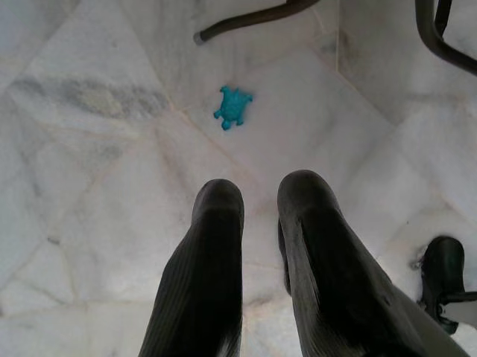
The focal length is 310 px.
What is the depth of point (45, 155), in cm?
72.6
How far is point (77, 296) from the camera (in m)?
0.718
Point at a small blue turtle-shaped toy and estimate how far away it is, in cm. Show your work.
Pixel: (232, 105)
Edge pixels: (222, 128), (238, 88)
Span in pixels = sqrt((238 - 222)^2 + (128 - 88)^2) = 43 px
Real span: about 9.3 cm
Depth = focal length * real span / span in pixels = 310 * 9.3 / 43 = 67.0 cm
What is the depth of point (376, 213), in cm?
64.4
